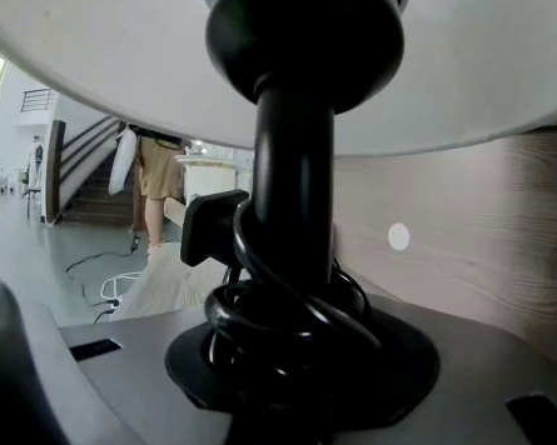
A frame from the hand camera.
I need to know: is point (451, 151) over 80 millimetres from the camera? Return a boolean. True
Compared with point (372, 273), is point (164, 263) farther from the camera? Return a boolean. True
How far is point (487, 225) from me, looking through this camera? 153 millimetres.
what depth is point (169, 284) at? 350 millimetres.
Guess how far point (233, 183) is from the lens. 1168 millimetres.
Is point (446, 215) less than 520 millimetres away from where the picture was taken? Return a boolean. True
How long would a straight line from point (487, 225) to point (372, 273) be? 242 millimetres.
